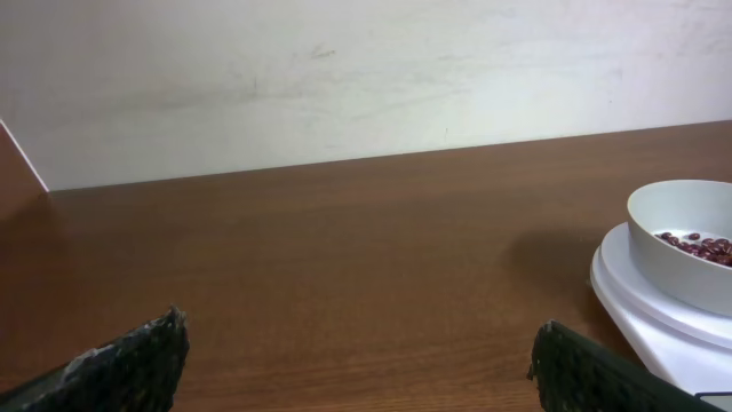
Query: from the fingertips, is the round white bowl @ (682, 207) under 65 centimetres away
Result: Yep.
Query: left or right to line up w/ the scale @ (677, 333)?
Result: Right.
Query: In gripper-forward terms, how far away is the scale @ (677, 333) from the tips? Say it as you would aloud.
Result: Eleven centimetres.
